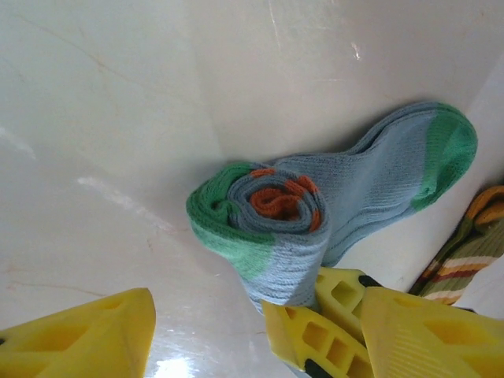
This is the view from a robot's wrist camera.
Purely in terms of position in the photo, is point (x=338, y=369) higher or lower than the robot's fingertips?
lower
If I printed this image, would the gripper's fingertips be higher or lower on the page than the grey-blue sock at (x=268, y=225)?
lower
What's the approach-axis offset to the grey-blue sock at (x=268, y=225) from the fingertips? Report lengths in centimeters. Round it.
3
